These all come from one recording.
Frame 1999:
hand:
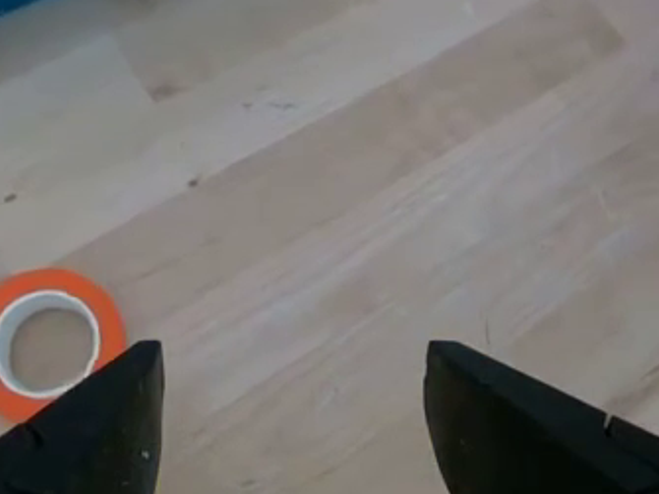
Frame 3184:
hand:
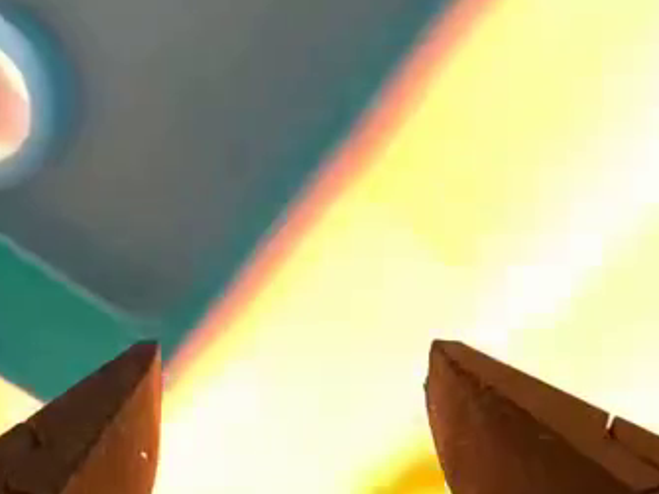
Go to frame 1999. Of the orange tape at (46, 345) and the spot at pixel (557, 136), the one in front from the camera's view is the orange tape at (46, 345).
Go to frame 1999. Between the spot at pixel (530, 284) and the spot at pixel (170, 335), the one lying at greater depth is the spot at pixel (530, 284).
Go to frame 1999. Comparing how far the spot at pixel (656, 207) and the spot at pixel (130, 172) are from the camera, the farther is the spot at pixel (656, 207).
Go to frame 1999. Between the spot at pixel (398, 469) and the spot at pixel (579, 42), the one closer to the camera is the spot at pixel (398, 469).
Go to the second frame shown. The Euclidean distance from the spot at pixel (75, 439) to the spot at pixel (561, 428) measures 5.5cm.
